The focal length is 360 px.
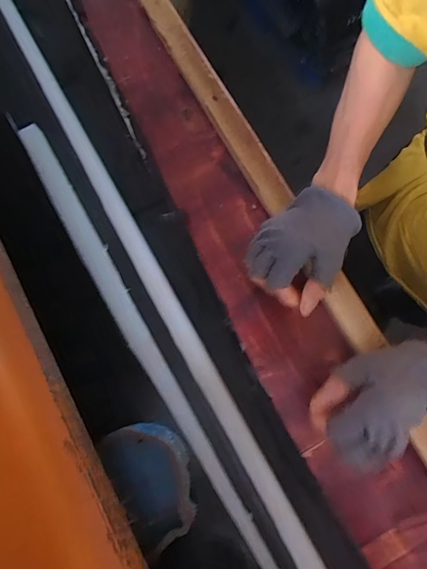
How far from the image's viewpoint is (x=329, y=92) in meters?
1.370

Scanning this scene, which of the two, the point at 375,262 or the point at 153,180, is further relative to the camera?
the point at 375,262

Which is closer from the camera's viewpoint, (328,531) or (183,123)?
(328,531)

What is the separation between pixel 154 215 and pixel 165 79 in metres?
0.192

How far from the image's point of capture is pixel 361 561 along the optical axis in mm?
341

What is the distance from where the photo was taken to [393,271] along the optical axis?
53.8cm

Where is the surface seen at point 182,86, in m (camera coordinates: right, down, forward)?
(-0.034, -0.255, 0.479)

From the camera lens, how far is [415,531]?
34.2 cm

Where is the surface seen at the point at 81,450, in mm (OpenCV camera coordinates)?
(-90, 117, 269)

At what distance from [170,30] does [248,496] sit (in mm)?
546

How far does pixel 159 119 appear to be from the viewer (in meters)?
0.474

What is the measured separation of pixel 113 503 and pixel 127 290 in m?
0.184

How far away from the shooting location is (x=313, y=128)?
56.17 inches

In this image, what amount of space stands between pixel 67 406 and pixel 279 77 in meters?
1.314

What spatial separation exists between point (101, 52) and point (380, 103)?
366mm

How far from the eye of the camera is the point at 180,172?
453 millimetres

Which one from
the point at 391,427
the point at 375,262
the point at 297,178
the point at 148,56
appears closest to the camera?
the point at 391,427

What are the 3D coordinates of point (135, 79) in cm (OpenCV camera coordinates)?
(-9.5, -26.6, 49.0)

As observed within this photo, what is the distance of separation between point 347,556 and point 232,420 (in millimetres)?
176

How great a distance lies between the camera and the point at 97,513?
0.253 m

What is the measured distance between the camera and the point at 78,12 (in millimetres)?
515

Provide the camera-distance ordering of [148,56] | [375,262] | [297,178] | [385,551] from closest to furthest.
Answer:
[385,551], [148,56], [375,262], [297,178]

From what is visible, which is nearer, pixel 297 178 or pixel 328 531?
pixel 328 531
